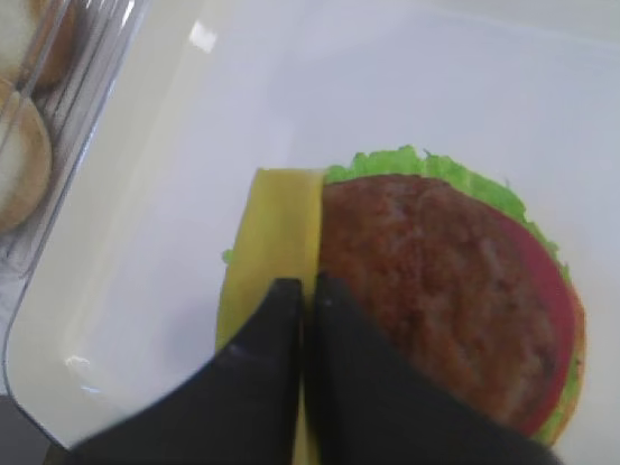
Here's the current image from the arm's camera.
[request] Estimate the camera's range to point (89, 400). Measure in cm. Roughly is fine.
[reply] 26
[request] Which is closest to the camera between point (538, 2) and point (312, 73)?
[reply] point (538, 2)
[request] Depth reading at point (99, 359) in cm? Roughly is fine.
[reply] 26
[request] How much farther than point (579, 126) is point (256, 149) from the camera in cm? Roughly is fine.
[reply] 6
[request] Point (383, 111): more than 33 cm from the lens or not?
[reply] No.
